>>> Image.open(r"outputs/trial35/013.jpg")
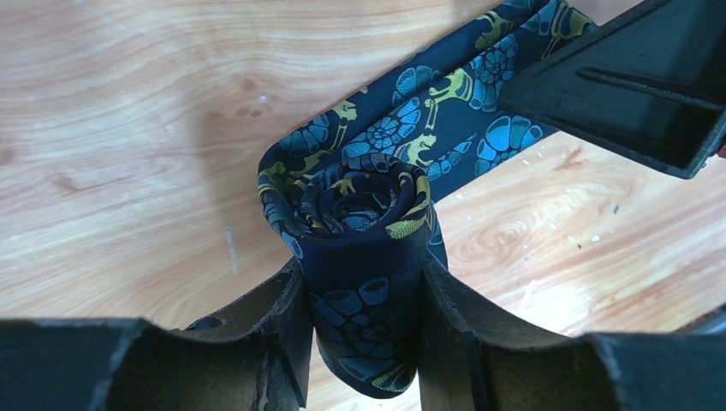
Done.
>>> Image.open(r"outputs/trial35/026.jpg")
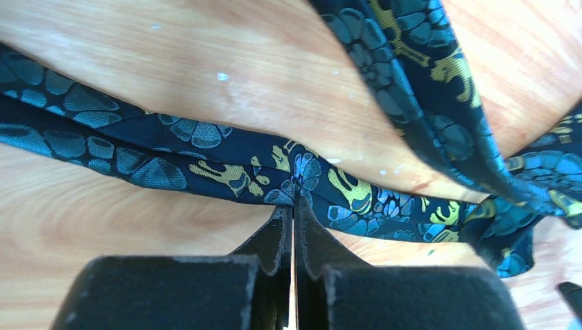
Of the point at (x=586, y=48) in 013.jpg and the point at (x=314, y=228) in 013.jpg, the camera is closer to the point at (x=314, y=228) in 013.jpg.
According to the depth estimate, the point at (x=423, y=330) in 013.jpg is 11 centimetres from the camera.
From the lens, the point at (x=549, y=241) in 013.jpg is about 25 centimetres away.
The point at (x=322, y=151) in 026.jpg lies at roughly 15 centimetres from the camera.
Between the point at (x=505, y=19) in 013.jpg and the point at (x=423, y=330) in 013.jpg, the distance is 16 centimetres.
